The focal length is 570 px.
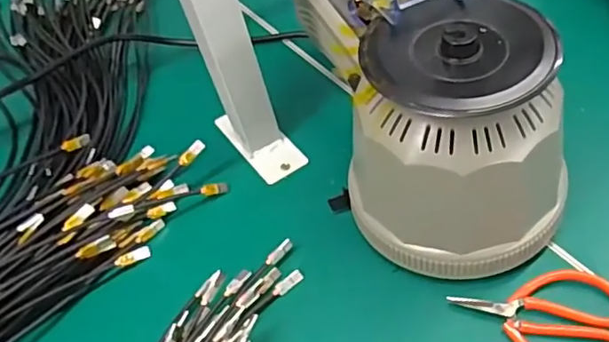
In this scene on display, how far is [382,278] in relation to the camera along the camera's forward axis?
0.40 m

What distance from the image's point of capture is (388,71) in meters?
0.33

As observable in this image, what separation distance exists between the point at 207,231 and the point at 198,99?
15.2 cm

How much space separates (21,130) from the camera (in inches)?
22.93

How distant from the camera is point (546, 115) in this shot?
321 millimetres

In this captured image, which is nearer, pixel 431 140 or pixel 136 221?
pixel 431 140

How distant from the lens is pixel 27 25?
674 mm

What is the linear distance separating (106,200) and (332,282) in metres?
0.19

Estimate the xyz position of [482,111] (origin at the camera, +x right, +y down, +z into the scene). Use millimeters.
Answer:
(101, -34, 310)

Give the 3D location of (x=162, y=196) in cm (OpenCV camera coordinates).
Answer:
(-10.9, 2.2, 48.4)

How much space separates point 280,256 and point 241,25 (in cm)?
16.6

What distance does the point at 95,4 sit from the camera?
2.264 ft

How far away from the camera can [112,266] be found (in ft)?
1.49

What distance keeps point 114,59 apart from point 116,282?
253mm

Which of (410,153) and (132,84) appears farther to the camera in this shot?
(132,84)

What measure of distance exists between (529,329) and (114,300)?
30.5 cm

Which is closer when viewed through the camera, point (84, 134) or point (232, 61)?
point (232, 61)

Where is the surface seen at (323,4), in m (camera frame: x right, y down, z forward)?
(0.018, -0.129, 0.453)

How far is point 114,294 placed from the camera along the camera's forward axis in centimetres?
45.7

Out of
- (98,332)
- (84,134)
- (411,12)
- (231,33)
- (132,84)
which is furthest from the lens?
(132,84)

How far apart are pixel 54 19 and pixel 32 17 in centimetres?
2.9

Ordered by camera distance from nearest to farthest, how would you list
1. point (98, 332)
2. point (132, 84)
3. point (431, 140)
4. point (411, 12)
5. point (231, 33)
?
point (431, 140)
point (411, 12)
point (231, 33)
point (98, 332)
point (132, 84)

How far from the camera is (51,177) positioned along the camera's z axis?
50.2 centimetres
